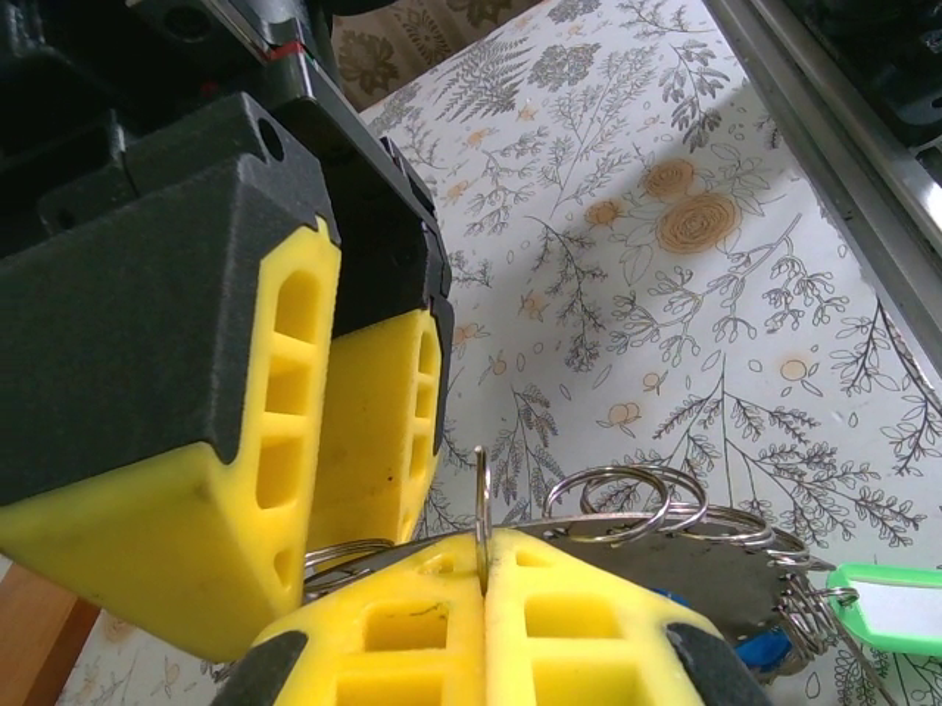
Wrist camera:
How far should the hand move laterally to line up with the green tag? 102 millimeters right
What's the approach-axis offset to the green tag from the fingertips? 29 millimeters
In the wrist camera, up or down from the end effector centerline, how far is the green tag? 48 millimeters down
